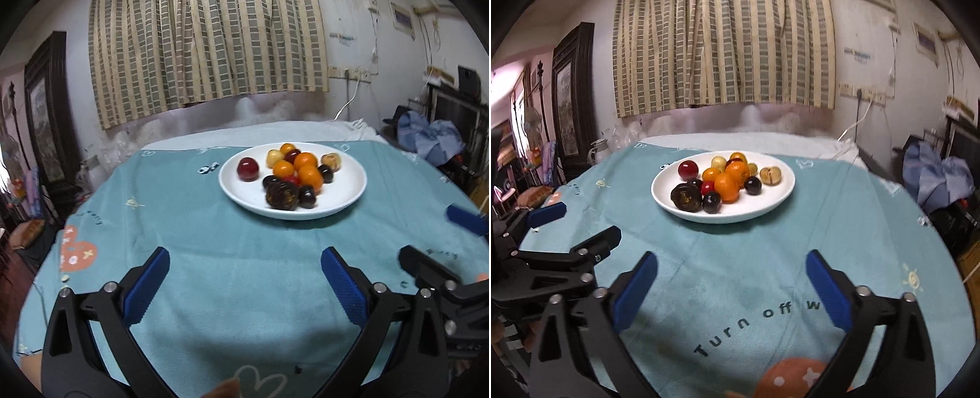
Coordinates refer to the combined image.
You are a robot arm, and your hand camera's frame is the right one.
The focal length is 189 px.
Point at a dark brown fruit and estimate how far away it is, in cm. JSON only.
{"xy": [686, 197], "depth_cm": 26.7}
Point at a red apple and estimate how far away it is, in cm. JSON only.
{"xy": [688, 169], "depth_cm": 36.1}
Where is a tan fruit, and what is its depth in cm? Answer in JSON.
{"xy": [770, 175], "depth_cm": 32.9}
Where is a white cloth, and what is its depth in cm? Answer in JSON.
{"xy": [736, 142], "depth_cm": 59.9}
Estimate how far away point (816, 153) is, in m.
0.480
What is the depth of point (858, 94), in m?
0.813
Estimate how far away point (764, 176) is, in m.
0.336
